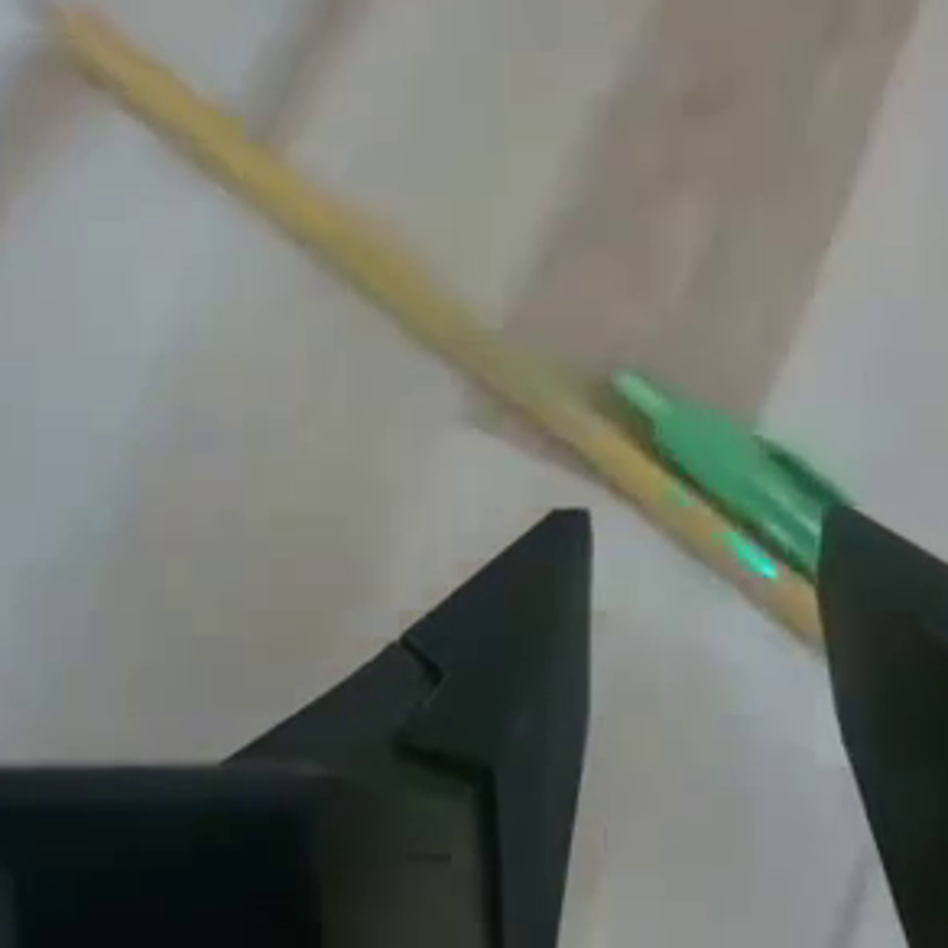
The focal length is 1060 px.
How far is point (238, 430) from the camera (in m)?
0.160
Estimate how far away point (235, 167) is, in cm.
16.8
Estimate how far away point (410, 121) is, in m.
0.177
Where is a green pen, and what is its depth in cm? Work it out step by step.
Location: (722, 475)
Edges: (701, 495), (749, 425)
Apparent size = √((749 - 701)² + (495 - 425)²) = 85 px
Actual size ≈ 1.4 cm
Distance from the camera = focal length · actual size / apparent size = 1060 · 1.4 / 85 = 17.5 cm
